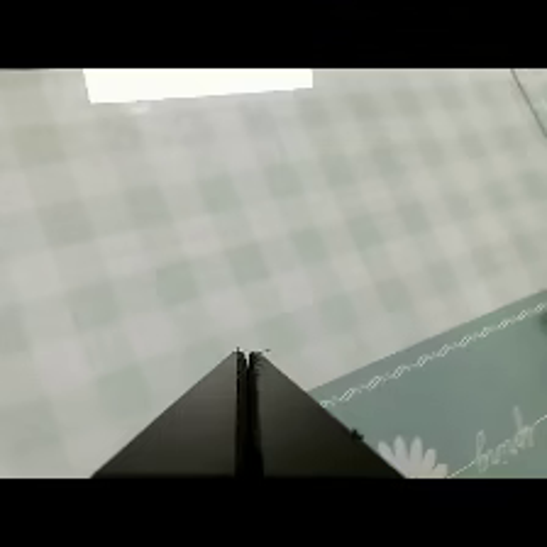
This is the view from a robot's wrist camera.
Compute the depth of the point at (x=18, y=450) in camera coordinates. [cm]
43.3 centimeters
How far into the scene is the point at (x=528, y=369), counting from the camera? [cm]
67.9 centimeters
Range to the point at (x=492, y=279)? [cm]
69.8 centimeters
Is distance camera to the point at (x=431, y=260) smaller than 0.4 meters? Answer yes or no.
no
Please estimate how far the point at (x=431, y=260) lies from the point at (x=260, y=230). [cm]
21.5 centimeters
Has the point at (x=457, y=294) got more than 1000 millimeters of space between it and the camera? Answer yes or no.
no
